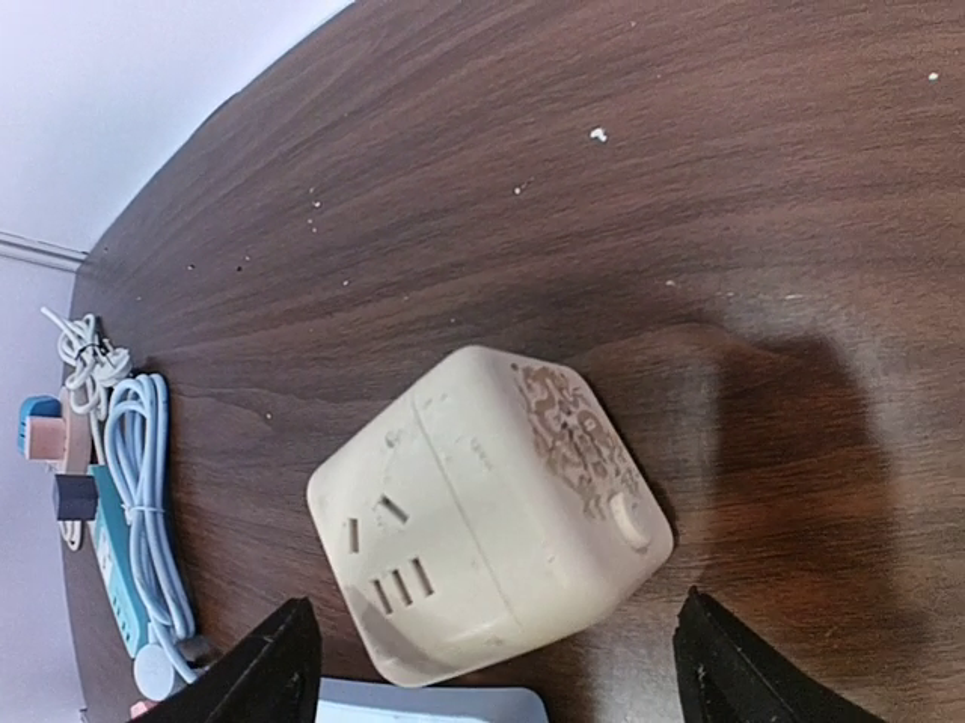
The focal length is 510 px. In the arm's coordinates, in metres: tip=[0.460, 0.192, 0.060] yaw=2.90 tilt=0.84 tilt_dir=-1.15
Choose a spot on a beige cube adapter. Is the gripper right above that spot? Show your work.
Beige cube adapter: pixel (487, 518)
Where the gripper would land: (498, 631)
Gap right in the image: about 0.007 m, ignoring height (the point only appears left of the landing spot because of the viewpoint)
Gap up in the image: about 0.024 m
Image right, in the arm's axes = (cos(yaw), sin(yaw)) = (cos(2.90), sin(2.90)) = (-0.971, 0.239)
Image up, in the arm's axes = (-sin(yaw), cos(yaw)) = (-0.239, -0.971)
Move = gap right * image right + gap up * image up = 0.007 * (-0.971, 0.239) + 0.024 * (-0.239, -0.971) = (-0.013, -0.022) m
Goal = tip + move = (0.460, 0.192) + (-0.013, -0.022) = (0.447, 0.170) m
Distance to move = sqrt((-0.013)^2 + (-0.022)^2) = 0.026 m
Lined up (within 0.02 m)? 0.026 >= 0.02, so no
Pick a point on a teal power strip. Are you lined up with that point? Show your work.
Teal power strip: pixel (109, 530)
Where the gripper would land: (498, 631)
Gap right in the image: about -0.336 m
Gap up in the image: about -0.024 m, ignoring height (the point only appears above the landing spot because of the viewpoint)
Image right, in the arm's axes = (cos(yaw), sin(yaw)) = (cos(2.90), sin(2.90)) = (-0.971, 0.239)
Image up, in the arm's axes = (-sin(yaw), cos(yaw)) = (-0.239, -0.971)
Move = gap right * image right + gap up * image up = -0.336 * (-0.971, 0.239) + (-0.024) * (-0.239, -0.971) = (0.332, -0.057) m
Goal = tip + move = (0.460, 0.192) + (0.332, -0.057) = (0.792, 0.135) m
Distance to move = sqrt(0.332^2 + (-0.057)^2) = 0.337 m
Lined up (within 0.02 m)? 0.337 >= 0.02, so no
